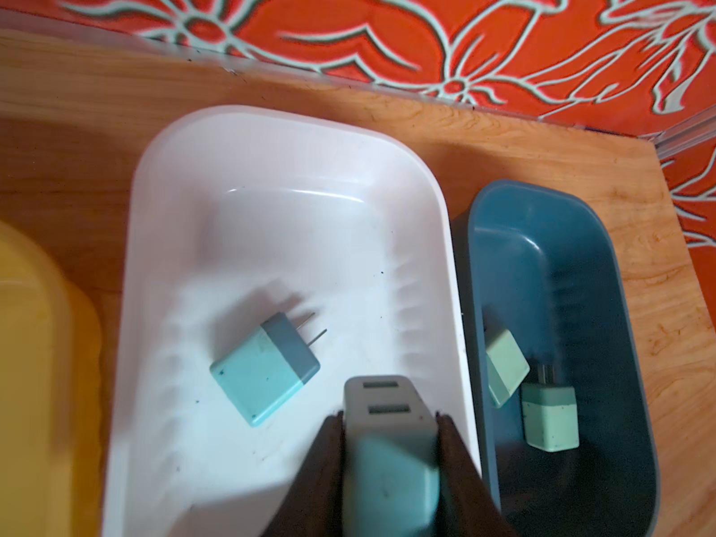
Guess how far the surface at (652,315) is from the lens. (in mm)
approx. 357 millimetres

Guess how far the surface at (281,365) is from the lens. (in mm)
approx. 173 millimetres

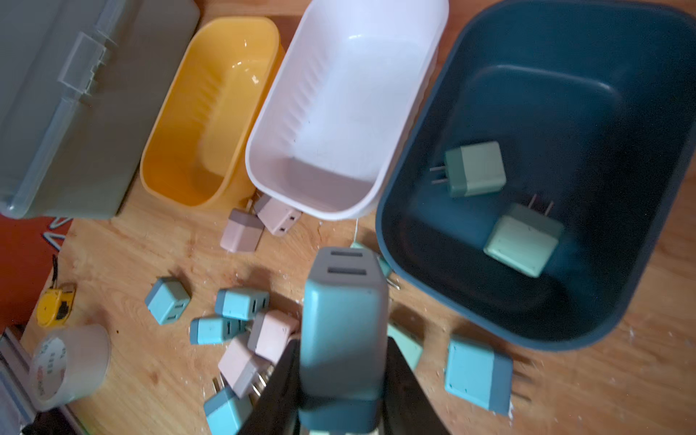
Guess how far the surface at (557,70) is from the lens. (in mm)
approx. 239 millimetres

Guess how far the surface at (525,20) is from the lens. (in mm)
approx. 216 millimetres

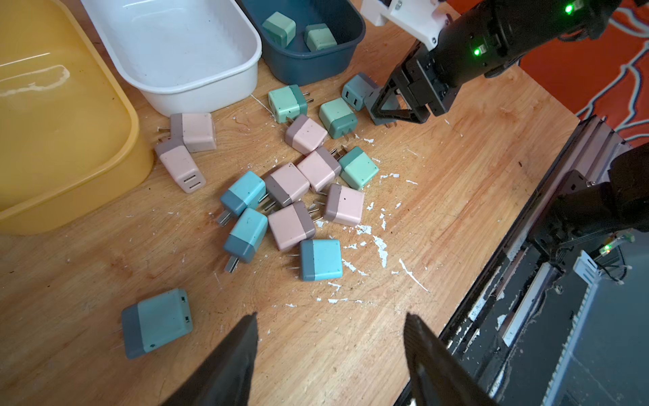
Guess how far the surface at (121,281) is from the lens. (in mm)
approx. 227 millimetres

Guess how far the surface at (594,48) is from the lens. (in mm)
approx. 469 millimetres

